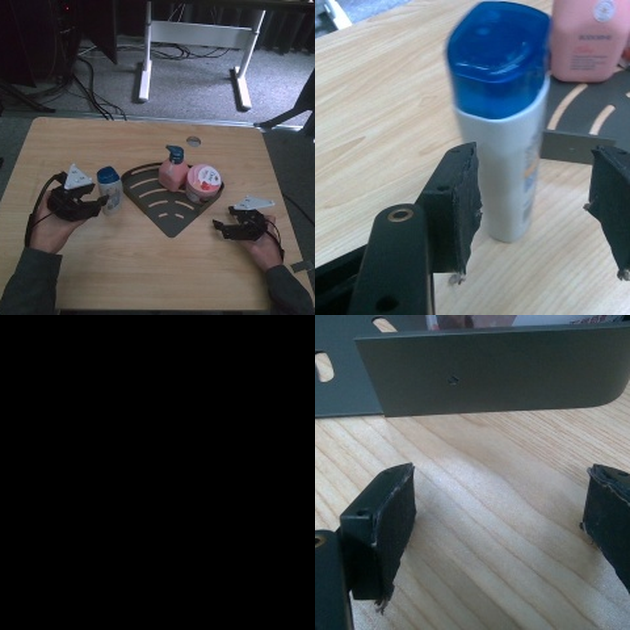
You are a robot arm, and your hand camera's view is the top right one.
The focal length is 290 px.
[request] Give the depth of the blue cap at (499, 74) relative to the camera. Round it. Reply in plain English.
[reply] Seen from the camera, the blue cap at (499, 74) lies at a depth of 9 cm.
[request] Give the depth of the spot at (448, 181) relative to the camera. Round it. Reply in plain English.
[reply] Seen from the camera, the spot at (448, 181) lies at a depth of 8 cm.
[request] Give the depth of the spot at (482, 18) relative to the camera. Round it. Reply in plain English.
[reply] Seen from the camera, the spot at (482, 18) lies at a depth of 10 cm.
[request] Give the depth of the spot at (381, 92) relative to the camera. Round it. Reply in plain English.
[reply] Seen from the camera, the spot at (381, 92) lies at a depth of 33 cm.
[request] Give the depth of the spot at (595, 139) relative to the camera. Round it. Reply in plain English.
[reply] Seen from the camera, the spot at (595, 139) lies at a depth of 22 cm.
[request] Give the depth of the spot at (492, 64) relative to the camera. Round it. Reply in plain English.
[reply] Seen from the camera, the spot at (492, 64) lies at a depth of 9 cm.
